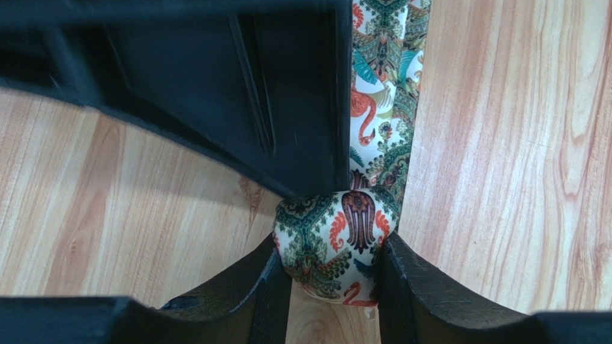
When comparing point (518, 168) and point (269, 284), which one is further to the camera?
point (518, 168)

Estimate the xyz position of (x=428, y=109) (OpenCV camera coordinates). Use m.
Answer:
(0.052, -0.026, 0.161)

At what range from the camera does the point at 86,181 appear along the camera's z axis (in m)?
0.166

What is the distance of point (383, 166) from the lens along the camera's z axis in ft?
0.415

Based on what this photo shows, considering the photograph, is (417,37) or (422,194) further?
(422,194)

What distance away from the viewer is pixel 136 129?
16.8 centimetres

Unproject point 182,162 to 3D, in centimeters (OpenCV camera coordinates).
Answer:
(-5.0, -0.4, 16.5)

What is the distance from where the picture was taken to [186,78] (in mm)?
99

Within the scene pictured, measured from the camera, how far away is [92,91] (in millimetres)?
93

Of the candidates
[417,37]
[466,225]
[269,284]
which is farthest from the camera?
[466,225]

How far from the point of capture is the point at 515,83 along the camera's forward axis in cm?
16.0

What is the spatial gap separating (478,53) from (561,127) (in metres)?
0.047

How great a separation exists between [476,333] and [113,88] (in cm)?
9.3

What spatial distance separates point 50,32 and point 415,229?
0.130 metres

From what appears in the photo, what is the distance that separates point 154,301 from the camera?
156 millimetres

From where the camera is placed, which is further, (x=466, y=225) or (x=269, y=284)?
(x=466, y=225)

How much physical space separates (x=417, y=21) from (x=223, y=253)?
113 mm

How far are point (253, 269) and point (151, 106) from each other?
0.049 meters

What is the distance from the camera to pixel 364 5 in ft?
0.415

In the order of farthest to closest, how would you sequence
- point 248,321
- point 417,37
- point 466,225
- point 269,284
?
point 466,225 → point 417,37 → point 269,284 → point 248,321

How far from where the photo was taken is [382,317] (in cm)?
12.0

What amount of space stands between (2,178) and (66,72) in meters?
0.110

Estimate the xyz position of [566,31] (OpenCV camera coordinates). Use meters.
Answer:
(0.114, -0.062, 0.162)
